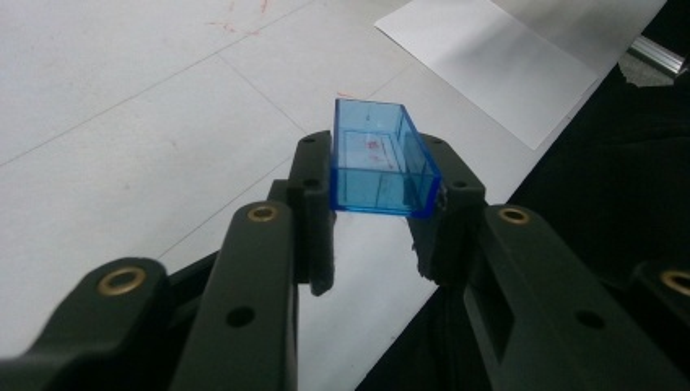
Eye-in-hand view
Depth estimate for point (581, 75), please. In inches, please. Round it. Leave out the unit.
11
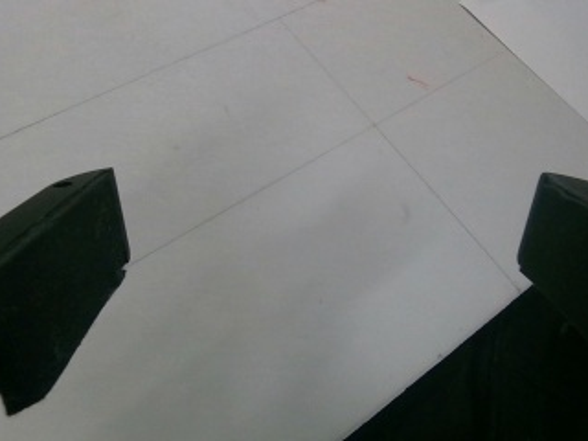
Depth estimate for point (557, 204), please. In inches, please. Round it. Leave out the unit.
3
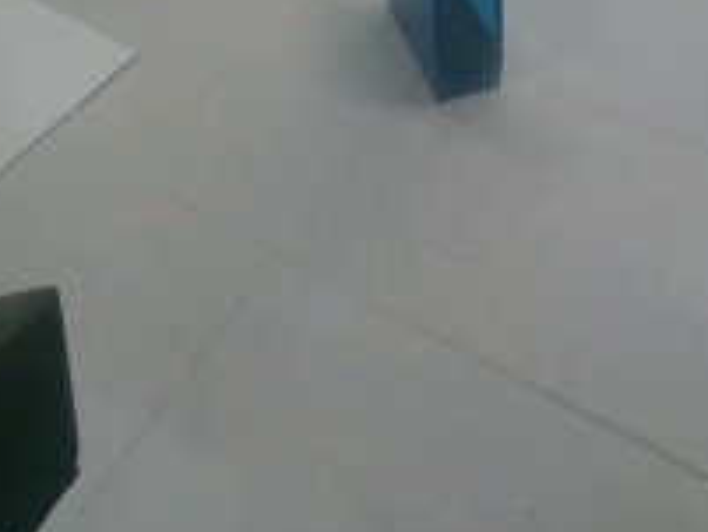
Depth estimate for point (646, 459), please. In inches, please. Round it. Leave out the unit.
7
